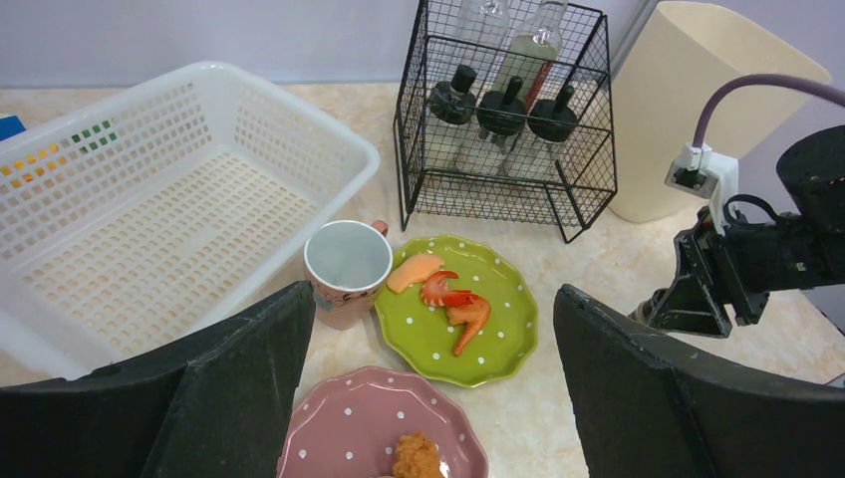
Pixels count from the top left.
Operator: From the gripper camera's point of view, where exactly is the mug? Please answer with x, y, z in centimeters using the axes x forward, y left, z up.
Robot: (44.9, 8.6, -1.5)
Operator: Where does the bottle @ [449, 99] lie, in centimeters, relative to the point between the gripper's closed fingertips? Use camera axes x forward, y left, z up.
Robot: (36.5, -2.4, 18.7)
